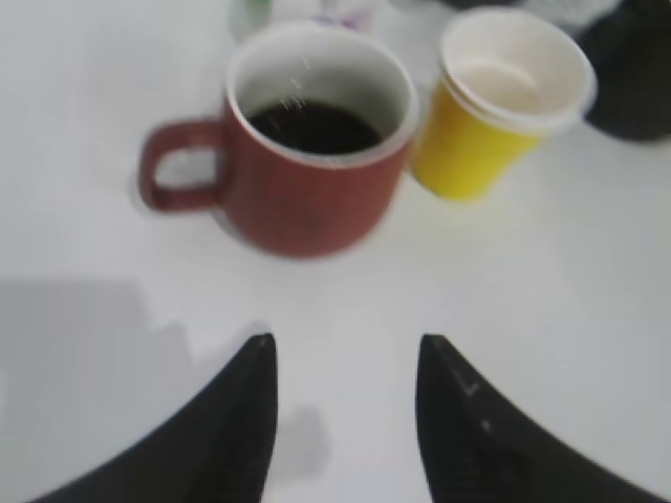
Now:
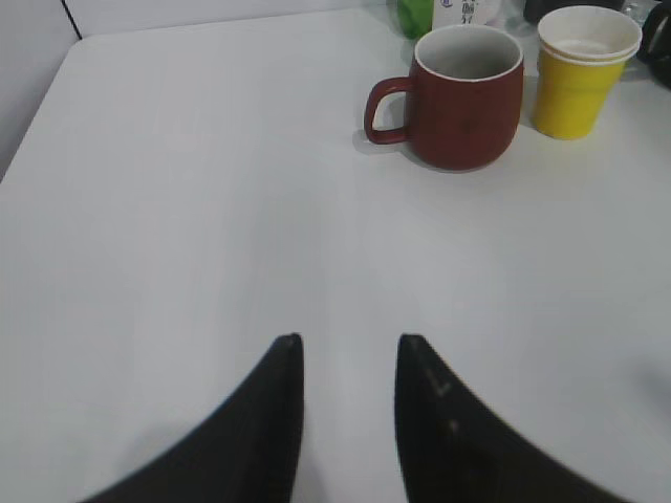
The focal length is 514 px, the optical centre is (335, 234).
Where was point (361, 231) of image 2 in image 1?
[127, 391]
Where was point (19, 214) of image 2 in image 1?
out of view
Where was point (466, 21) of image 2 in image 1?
out of view
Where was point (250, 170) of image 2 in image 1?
out of view
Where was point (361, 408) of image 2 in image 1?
out of view
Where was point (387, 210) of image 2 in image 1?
[179, 339]
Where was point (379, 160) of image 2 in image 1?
[173, 227]
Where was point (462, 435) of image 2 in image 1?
on the gripper
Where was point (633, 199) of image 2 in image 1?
[539, 317]
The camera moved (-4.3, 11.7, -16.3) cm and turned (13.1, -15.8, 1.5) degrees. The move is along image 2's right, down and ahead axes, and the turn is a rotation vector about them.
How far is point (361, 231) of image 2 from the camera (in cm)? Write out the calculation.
Match in image 1: (127, 391)
Lens distortion: small
With the camera's turn undone = (127, 391) rotated by (-13.1, 15.8, -1.5) degrees = (273, 519)
Parallax in y = 519 − 231 = 288 px
Pixels from centre = 519 − 234 = 285 px
Depth = (focal length × move down − pixels from centre × move ahead) / parallax = (514 × 11.7 − 285 × (-16.3)) / 288 = (6013.8 − (-4645.5)) / 288 = 10659.3 / 288 = 37.0 cm
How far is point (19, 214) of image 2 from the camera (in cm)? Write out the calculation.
Match in image 1: out of view, so can't triangulate
Depth ≈ 41.0 cm
